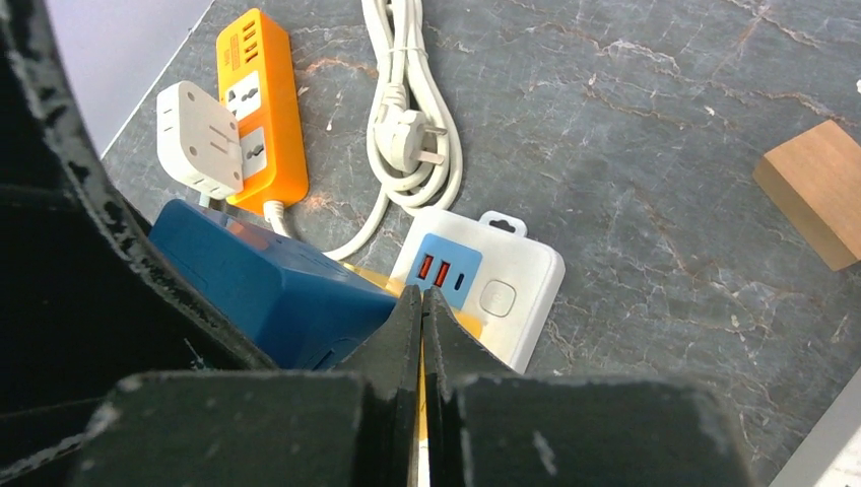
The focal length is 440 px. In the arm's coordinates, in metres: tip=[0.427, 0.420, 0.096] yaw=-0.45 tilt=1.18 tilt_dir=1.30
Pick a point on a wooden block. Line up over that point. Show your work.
Wooden block: at (808, 171)
Spot straight below the gripper: (423, 294)
Gap right in the image: about 0.132 m
Gap up in the image: about 0.047 m
Image right, in the arm's axes = (cos(yaw), sin(yaw)) = (cos(-0.45), sin(-0.45)) = (0.900, -0.435)
Image up, in the arm's axes = (-sin(yaw), cos(yaw)) = (0.435, 0.900)
Move = gap right * image right + gap up * image up = 0.132 * (0.900, -0.435) + 0.047 * (0.435, 0.900) = (0.139, -0.015) m
Goal = tip + move = (0.427, 0.420) + (0.139, -0.015) = (0.566, 0.405) m
Distance to move = sqrt(0.139^2 + (-0.015)^2) = 0.140 m
Lined up before the move (within 0.02 m)? 0.140 >= 0.02, so no
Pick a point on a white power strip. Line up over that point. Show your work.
White power strip: at (498, 271)
Spot straight below the gripper: (423, 294)
Gap right in the image: about 0.010 m
Gap up in the image: about 0.018 m
Image right, in the arm's axes = (cos(yaw), sin(yaw)) = (cos(-0.45), sin(-0.45)) = (0.900, -0.435)
Image up, in the arm's axes = (-sin(yaw), cos(yaw)) = (0.435, 0.900)
Move = gap right * image right + gap up * image up = 0.010 * (0.900, -0.435) + 0.018 * (0.435, 0.900) = (0.017, 0.012) m
Goal = tip + move = (0.427, 0.420) + (0.017, 0.012) = (0.444, 0.432) m
Distance to move = sqrt(0.017^2 + 0.012^2) = 0.021 m
Lined up before the move (within 0.02 m)? 0.021 >= 0.02, so no
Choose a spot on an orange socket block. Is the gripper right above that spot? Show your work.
Orange socket block: at (252, 45)
Spot straight below the gripper: (423, 294)
Gap right in the image: about -0.171 m
Gap up in the image: about 0.206 m
Image right, in the arm's axes = (cos(yaw), sin(yaw)) = (cos(-0.45), sin(-0.45)) = (0.900, -0.435)
Image up, in the arm's axes = (-sin(yaw), cos(yaw)) = (0.435, 0.900)
Move = gap right * image right + gap up * image up = -0.171 * (0.900, -0.435) + 0.206 * (0.435, 0.900) = (-0.064, 0.260) m
Goal = tip + move = (0.427, 0.420) + (-0.064, 0.260) = (0.363, 0.680) m
Distance to move = sqrt((-0.064)^2 + 0.260^2) = 0.268 m
Lined up (within 0.02 m)? 0.268 >= 0.02, so no
